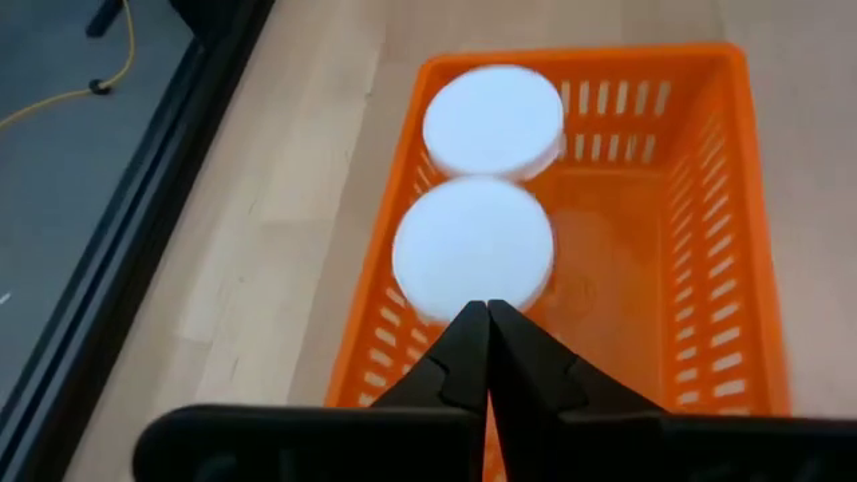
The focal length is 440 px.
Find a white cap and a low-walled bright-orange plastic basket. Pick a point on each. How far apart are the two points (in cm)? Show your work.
White cap: pixel (474, 236), depth ~ 12.3 cm
Low-walled bright-orange plastic basket: pixel (656, 303), depth ~ 16.6 cm
Offset across the image ~ 7.9 cm
Depth offset = 16.6 - 12.3 = 4.3 cm
Distance = sqrt(offset across the image**2 + depth offset**2) = sqrt(7.9**2 + 4.3**2) = 9.0 cm
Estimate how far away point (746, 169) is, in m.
0.13
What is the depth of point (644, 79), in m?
0.16
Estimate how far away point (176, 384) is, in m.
0.20
